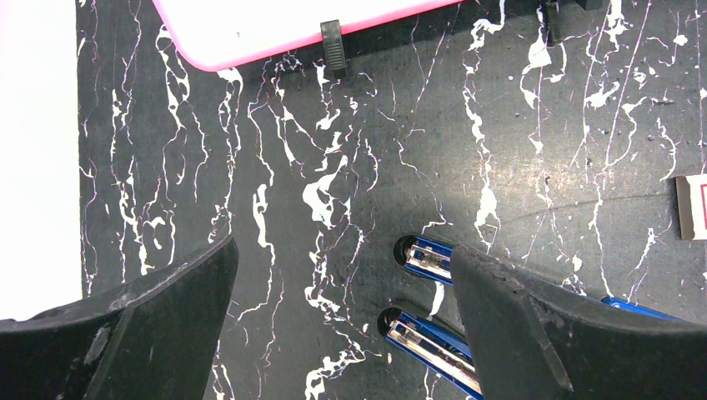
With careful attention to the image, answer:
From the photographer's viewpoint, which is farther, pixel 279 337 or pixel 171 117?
pixel 171 117

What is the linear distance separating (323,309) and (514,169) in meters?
0.177

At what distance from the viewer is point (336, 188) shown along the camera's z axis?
28.5 centimetres

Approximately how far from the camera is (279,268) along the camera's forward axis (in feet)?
0.976

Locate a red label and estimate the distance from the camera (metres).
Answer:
(692, 207), 0.210 metres

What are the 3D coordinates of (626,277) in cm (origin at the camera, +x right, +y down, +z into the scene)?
(18.0, 4.7, 22.9)

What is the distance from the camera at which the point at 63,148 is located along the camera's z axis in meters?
0.364

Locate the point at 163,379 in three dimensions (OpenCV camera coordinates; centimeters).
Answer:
(-4.7, 4.5, 9.2)

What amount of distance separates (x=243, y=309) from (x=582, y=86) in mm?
306

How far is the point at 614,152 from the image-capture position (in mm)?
232

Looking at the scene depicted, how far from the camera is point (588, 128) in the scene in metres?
0.236

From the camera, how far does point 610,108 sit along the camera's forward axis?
0.233 m

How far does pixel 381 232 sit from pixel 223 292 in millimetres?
158

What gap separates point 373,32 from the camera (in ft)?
0.909

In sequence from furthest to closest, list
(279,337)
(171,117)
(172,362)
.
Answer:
(171,117) > (279,337) > (172,362)

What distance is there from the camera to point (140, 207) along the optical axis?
0.338m

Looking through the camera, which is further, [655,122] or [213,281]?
[655,122]

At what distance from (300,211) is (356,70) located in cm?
11.9
